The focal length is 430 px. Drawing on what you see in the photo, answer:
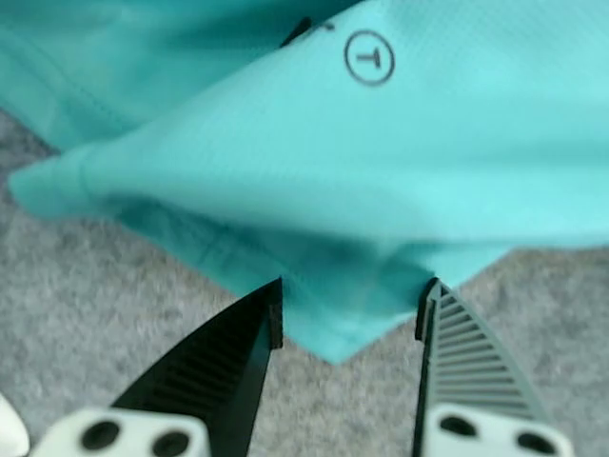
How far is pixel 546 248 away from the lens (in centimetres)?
12.8

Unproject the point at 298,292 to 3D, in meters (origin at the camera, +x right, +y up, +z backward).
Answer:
(0.000, -0.021, -0.131)

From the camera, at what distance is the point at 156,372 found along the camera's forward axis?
9.1 cm

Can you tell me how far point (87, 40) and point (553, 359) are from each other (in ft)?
0.558

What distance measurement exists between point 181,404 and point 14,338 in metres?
0.095

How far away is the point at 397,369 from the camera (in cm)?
13.8

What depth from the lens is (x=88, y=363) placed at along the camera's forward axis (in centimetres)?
14.7

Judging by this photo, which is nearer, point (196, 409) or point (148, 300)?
point (196, 409)

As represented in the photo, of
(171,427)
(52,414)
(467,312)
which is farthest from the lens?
(52,414)

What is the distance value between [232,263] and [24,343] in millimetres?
78

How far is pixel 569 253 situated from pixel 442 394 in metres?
0.075

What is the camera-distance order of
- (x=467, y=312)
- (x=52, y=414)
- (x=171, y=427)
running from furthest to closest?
1. (x=52, y=414)
2. (x=467, y=312)
3. (x=171, y=427)

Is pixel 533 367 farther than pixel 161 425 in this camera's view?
Yes

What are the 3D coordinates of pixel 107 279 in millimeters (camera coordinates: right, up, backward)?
(-59, -17, -134)

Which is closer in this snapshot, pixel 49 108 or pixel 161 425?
pixel 161 425

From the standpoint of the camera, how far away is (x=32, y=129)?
0.120 metres

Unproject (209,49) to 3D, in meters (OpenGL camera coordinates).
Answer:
(-0.023, 0.047, -0.116)

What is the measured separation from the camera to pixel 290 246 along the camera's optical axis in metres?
0.127

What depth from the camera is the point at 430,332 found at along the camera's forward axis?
0.333 ft

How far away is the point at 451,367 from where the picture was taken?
89mm

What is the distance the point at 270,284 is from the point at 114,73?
0.236 feet

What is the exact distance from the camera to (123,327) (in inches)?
5.51
